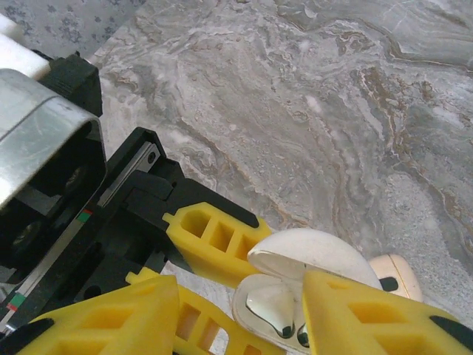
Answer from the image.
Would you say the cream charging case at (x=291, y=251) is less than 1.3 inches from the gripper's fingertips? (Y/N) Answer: Y.
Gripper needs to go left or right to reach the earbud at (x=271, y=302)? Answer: Right.
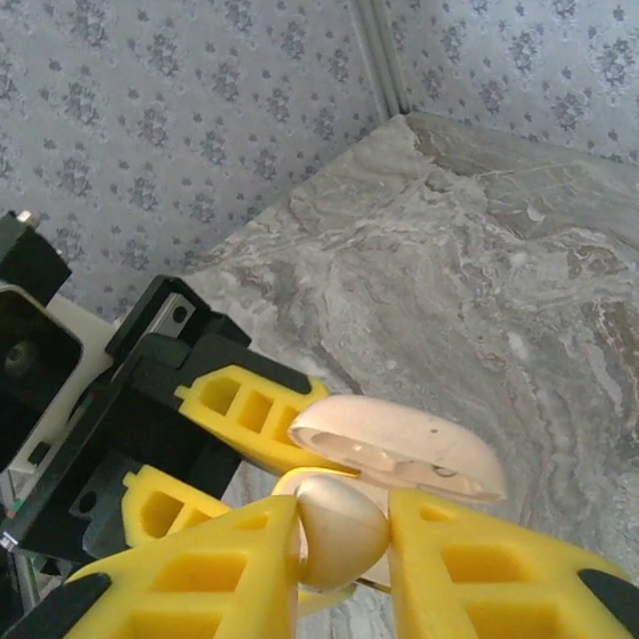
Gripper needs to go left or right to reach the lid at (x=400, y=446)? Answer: Right.
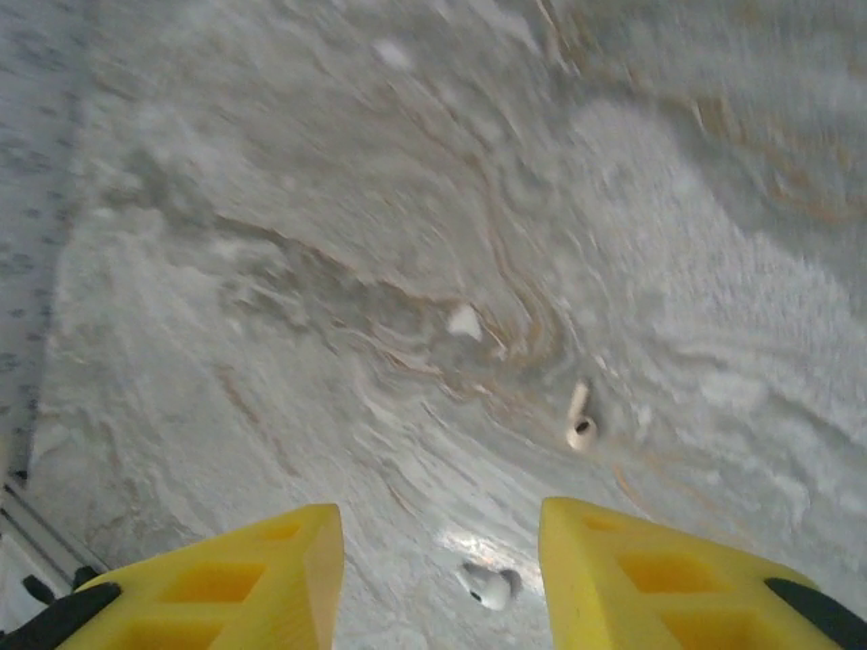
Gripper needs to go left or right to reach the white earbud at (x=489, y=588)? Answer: Right.
